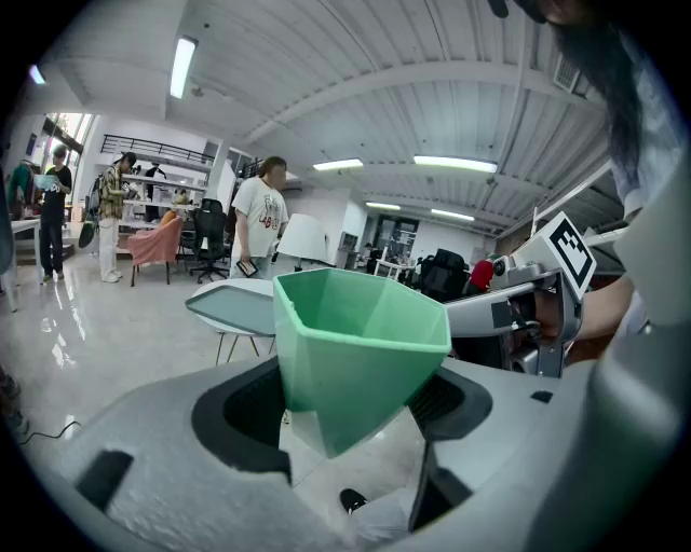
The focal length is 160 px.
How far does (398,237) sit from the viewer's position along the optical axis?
5.17 m

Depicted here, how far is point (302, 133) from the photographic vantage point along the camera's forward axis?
8.109 feet

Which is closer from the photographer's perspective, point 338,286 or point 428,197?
point 338,286

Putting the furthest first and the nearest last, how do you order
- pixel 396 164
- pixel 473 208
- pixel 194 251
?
pixel 473 208 > pixel 396 164 > pixel 194 251

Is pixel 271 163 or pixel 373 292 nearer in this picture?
pixel 373 292

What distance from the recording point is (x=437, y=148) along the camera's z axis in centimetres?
205.8

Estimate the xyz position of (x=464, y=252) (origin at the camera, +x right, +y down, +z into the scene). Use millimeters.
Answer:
(4027, -793, 4797)

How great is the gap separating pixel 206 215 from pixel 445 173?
163.65 inches

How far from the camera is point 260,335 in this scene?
15.85 inches

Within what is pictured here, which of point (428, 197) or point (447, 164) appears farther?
point (428, 197)

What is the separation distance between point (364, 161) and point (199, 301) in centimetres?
392.1

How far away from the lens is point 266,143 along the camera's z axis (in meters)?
2.92

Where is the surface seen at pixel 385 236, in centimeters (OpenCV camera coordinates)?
(133.6, -132.1, 527.3)

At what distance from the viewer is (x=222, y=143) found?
2435 millimetres

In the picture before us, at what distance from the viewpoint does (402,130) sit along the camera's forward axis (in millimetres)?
1953

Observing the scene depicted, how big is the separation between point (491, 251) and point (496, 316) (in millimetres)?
6672

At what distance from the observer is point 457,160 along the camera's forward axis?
173.2 centimetres

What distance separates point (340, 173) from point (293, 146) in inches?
51.87

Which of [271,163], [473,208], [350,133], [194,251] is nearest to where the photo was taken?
[271,163]

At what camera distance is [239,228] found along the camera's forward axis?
1.03 m

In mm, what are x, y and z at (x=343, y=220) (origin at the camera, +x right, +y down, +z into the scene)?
(-64, -1750, 4957)

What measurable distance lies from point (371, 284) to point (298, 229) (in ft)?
1.92

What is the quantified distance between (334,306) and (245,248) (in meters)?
1.24
